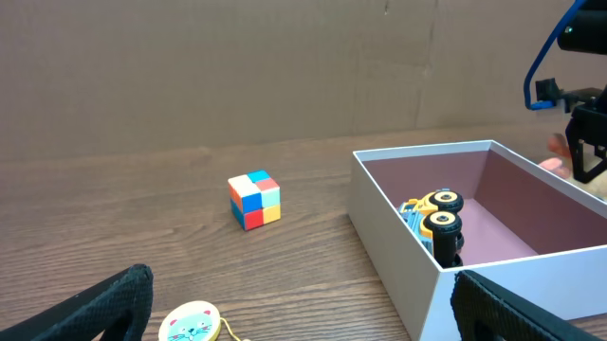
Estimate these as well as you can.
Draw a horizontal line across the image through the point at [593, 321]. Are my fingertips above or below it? above
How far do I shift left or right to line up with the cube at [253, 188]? left: 60 millimetres
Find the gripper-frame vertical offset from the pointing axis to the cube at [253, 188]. down: 109 millimetres
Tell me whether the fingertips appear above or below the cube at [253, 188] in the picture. below
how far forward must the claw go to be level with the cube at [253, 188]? 253 millimetres
